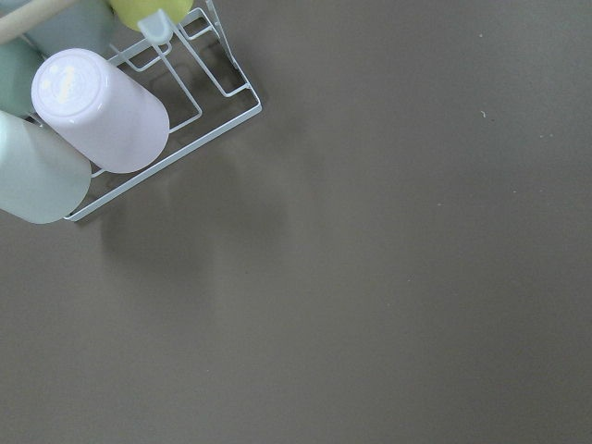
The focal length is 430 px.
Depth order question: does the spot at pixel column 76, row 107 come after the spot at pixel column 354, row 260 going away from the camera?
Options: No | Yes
No
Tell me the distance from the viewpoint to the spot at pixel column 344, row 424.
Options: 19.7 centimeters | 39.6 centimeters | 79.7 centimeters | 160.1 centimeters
39.6 centimeters
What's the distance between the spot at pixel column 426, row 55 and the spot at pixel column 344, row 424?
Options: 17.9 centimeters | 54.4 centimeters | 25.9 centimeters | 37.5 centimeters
37.5 centimeters
